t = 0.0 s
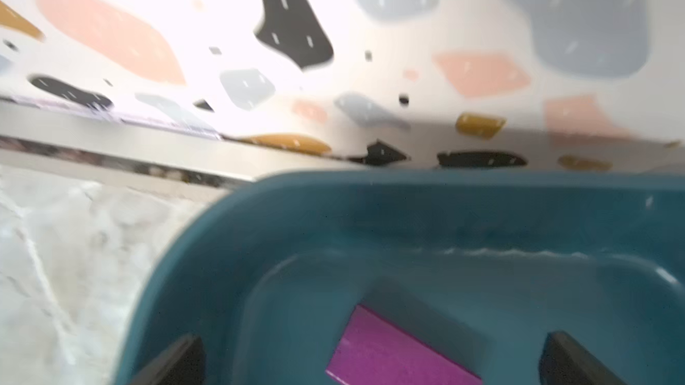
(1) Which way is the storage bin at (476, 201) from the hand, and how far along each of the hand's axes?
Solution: Right by 3.8 centimetres; up by 1.2 centimetres; forward by 5.1 centimetres
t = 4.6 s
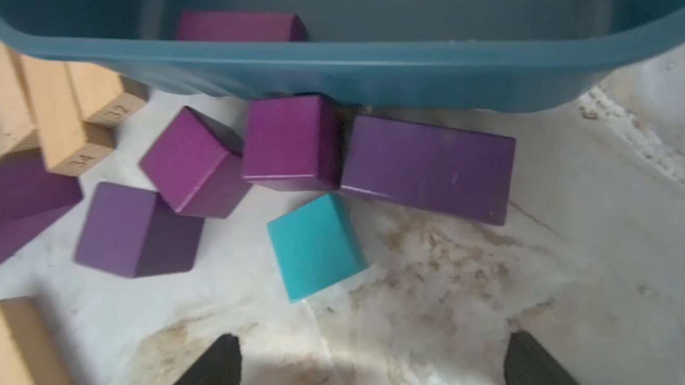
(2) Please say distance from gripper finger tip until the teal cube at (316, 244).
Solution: 4.5 centimetres
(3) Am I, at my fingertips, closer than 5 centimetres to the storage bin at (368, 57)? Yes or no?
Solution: No
